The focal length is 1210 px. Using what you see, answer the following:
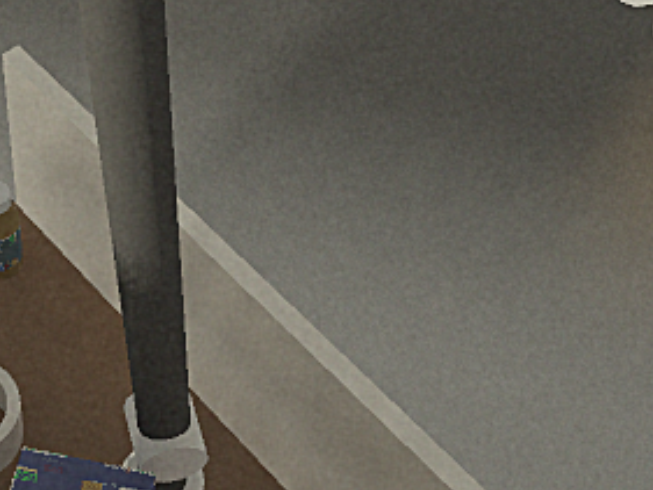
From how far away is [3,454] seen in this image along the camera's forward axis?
0.99m

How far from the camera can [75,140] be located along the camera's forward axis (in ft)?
3.75

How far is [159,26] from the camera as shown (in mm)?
586

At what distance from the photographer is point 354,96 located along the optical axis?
2531 mm

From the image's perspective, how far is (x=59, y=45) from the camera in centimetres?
251.5

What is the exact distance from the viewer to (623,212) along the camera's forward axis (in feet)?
7.97
